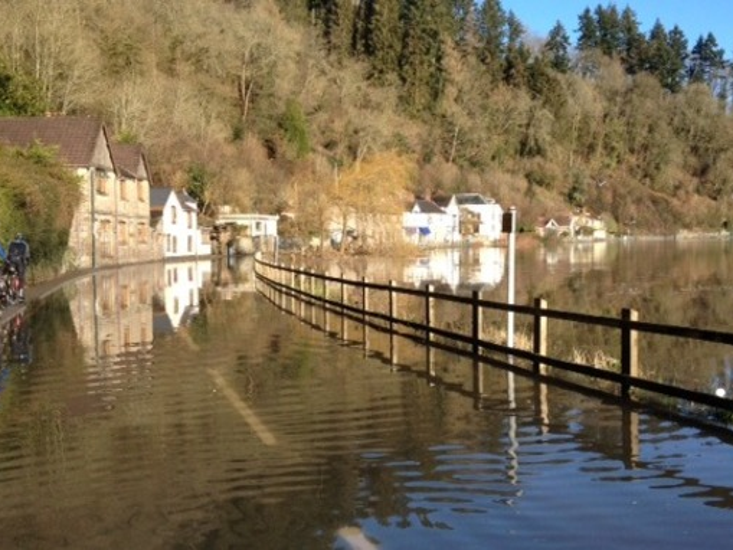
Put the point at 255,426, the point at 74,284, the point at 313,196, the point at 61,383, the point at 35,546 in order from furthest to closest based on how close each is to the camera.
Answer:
the point at 313,196 > the point at 74,284 > the point at 61,383 > the point at 255,426 > the point at 35,546

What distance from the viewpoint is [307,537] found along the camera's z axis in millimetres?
5472

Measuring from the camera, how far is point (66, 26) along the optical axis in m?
57.1

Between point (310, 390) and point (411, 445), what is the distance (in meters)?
3.00

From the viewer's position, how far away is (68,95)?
5743cm

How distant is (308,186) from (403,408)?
202 ft

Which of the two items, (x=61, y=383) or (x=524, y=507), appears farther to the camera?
(x=61, y=383)

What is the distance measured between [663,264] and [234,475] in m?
52.7

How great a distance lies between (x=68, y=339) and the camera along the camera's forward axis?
1626 centimetres

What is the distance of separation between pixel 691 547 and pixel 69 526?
3.85 metres

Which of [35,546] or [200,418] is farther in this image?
[200,418]

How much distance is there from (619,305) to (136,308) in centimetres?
1414

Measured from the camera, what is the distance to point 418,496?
6.33 metres

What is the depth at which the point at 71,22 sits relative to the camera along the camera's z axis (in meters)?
59.5

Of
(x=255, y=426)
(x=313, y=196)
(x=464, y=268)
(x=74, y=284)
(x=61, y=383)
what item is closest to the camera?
(x=255, y=426)

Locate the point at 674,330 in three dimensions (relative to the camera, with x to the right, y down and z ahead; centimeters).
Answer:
(323, 58, 932)

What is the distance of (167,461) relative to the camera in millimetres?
7375

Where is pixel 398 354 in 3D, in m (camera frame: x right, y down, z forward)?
(0.49, 1.24, 13.92)

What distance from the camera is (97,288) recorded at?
30676 mm

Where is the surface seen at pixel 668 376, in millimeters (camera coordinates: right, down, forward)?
(4718, 1584, 13863)

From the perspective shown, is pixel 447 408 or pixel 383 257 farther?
pixel 383 257

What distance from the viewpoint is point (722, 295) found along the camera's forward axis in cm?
3101

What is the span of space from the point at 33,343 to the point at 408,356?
21.9ft
